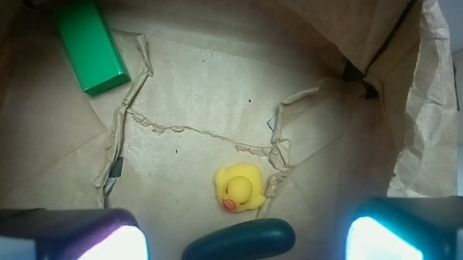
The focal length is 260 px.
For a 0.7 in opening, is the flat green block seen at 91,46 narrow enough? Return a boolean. False
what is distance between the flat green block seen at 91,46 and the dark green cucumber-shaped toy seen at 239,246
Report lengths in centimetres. 16.0 cm.
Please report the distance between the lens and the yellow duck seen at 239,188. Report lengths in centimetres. 16.1 cm.
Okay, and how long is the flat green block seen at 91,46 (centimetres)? 6.6 cm.
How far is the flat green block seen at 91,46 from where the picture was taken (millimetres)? 170 mm.
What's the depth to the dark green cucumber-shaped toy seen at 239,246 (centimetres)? 15.7 cm.
